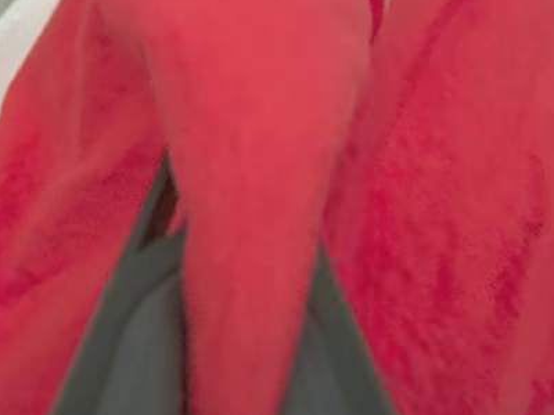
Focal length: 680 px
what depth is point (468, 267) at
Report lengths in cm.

About 21.5 cm.

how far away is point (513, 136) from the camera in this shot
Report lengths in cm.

About 23.0 cm.

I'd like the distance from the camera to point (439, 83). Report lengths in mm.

About 232 mm.

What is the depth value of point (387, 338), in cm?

About 20.7 cm.

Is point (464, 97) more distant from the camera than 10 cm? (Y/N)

Y.

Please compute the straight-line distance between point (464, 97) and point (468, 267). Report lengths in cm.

About 5.7 cm.

